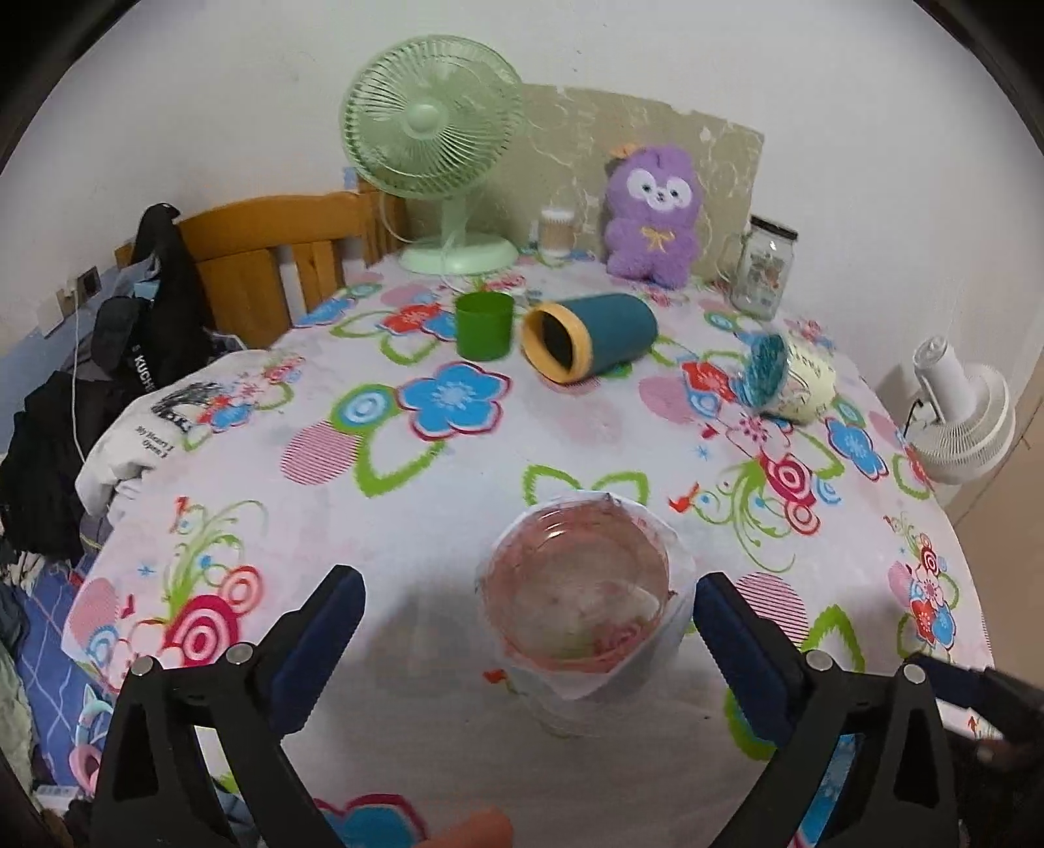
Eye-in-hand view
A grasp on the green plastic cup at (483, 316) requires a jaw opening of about 4.6cm.
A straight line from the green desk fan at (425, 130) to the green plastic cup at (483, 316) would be 25.2cm long.
